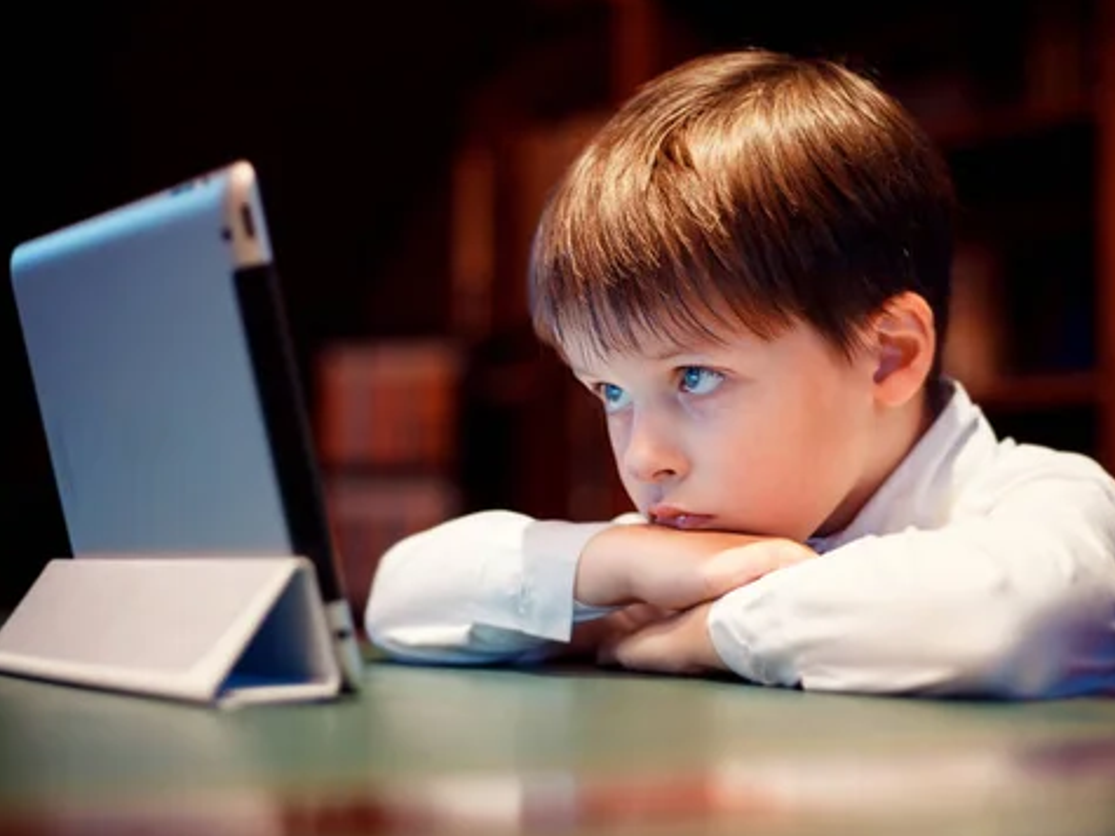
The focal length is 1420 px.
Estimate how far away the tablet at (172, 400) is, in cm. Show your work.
Edges: (228, 164), (228, 706)
Actual span ≈ 30.2 cm
Span in the image = 706 - 164 = 542 px
Distance = focal length × actual span / span in the image = 1420 × 30.2 / 542 = 79.1 cm
